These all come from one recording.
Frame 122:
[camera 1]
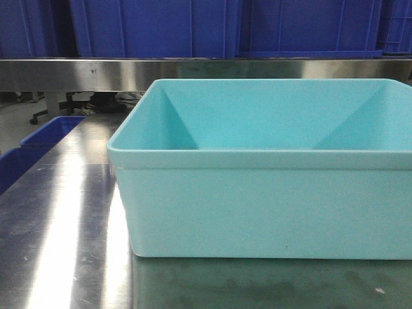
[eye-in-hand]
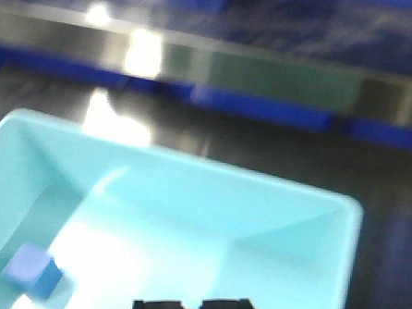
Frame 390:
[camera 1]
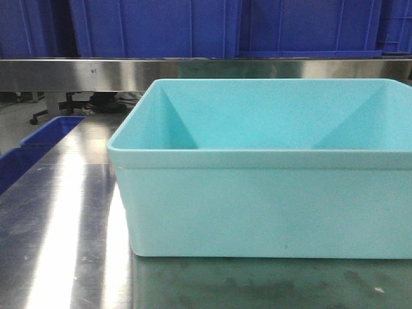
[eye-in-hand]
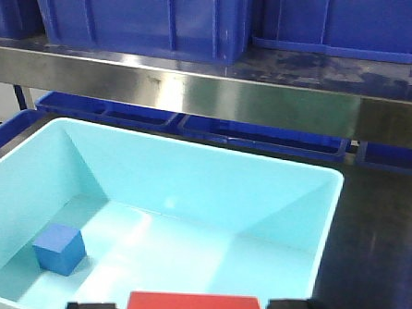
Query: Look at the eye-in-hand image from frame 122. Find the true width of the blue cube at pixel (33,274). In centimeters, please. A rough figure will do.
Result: 5 centimeters
